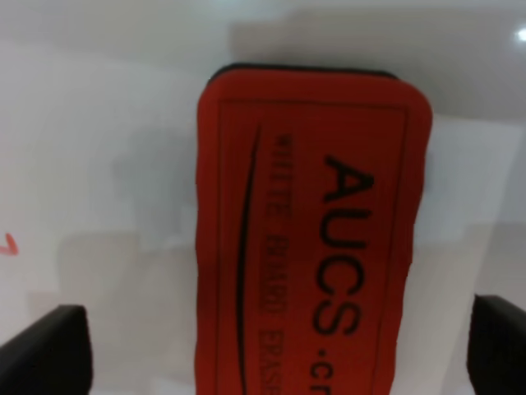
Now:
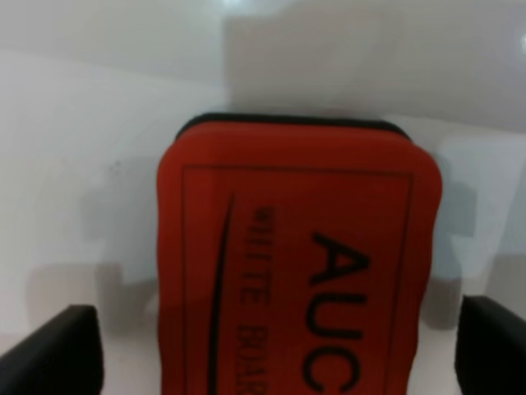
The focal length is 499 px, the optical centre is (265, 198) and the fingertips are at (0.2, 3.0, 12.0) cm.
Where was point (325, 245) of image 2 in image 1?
[335, 168]
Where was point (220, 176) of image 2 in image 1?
[249, 109]
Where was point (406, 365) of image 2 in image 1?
[403, 272]
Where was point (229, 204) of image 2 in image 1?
[257, 133]
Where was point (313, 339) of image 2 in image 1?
[326, 249]
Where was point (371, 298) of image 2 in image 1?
[374, 213]
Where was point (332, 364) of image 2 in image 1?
[341, 271]
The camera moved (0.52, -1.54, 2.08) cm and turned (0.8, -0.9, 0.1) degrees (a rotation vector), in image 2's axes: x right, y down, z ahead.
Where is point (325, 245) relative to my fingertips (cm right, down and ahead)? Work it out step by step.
Same point in image 1: (335, 168)
Lens distortion: small
Without the rotation = (335, 168) rotated by (-0.8, 0.9, -0.1) degrees = (343, 175)
Parallax in y = 175 - 245 = -70 px
Pixels from centre = 175 - 198 = -23 px
Depth = (focal length · move down - pixels from centre · move ahead) / parallax = (499 · (-1.54) - (-23) · 2.08) / (-70) = (-768.46 - (-47.84)) / (-70) = -720.62 / (-70) = 10.3 cm
Right of the camera = (x - centre x) · depth / focal length = (325 - 265) · 10.3 / 499 = 1.2 cm
Down from the camera = (y - centre y) · depth / focal length = (245 - 198) · 10.3 / 499 = 1.0 cm
Offset = (right, down, depth) - fingertips = (1.2, 1.0, 10.3) - (0.2, 3.0, 12.0) = (1.0, -2.0, -1.7) cm
Is that point where the fingertips would close? no
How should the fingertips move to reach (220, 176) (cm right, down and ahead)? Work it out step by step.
Same point in image 1: (249, 109)
Lens distortion: small
Without the rotation = (249, 109) rotated by (-0.8, 0.9, -0.1) degrees = (257, 116)
Parallax in y = 116 - 176 = -60 px
Pixels from centre = 116 - 198 = -82 px
Depth = (focal length · move down - pixels from centre · move ahead) / parallax = (499 · (-1.54) - (-82) · 2.08) / (-60) = (-768.46 - (-170.56)) / (-60) = -597.9 / (-60) = 10.0 cm
Right of the camera = (x - centre x) · depth / focal length = (220 - 265) · 10.0 / 499 = -0.9 cm
Down from the camera = (y - centre y) · depth / focal length = (176 - 198) · 10.0 / 499 = -0.4 cm
Offset = (right, down, depth) - fingertips = (-0.9, -0.4, 10.0) - (0.2, 3.0, 12.0) = (-1.1, -3.4, -2.0) cm
Is that point where the fingertips would close? no
